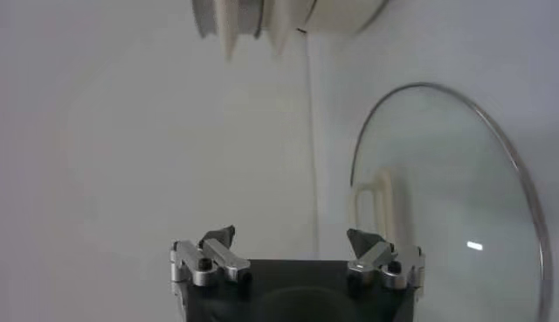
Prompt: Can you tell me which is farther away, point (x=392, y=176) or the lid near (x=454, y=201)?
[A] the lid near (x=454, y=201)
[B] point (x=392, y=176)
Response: B

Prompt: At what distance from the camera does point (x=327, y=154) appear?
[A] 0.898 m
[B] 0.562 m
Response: B

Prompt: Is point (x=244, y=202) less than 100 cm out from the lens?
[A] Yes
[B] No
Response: A

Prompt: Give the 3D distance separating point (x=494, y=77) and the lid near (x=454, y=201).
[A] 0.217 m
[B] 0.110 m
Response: B

